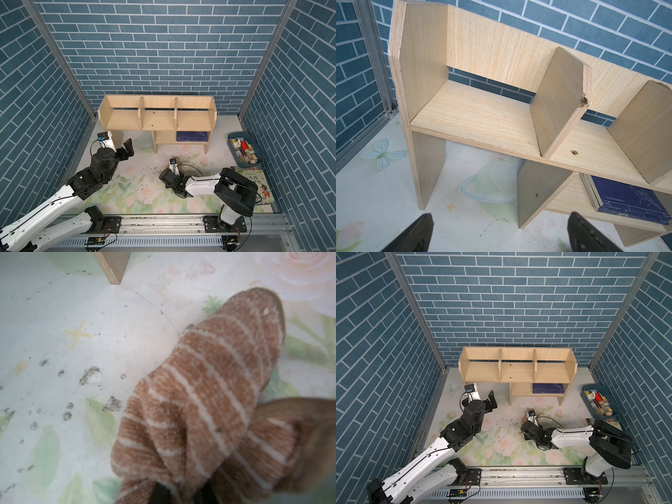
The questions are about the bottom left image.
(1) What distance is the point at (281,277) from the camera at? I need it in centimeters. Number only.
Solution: 13.4
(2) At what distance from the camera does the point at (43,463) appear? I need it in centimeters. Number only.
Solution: 11.8
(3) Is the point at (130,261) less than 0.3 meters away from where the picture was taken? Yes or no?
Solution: Yes.
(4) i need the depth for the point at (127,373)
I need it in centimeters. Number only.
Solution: 12.9
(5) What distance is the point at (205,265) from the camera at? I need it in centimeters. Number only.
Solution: 15.1
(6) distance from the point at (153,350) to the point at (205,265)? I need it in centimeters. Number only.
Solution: 10.6
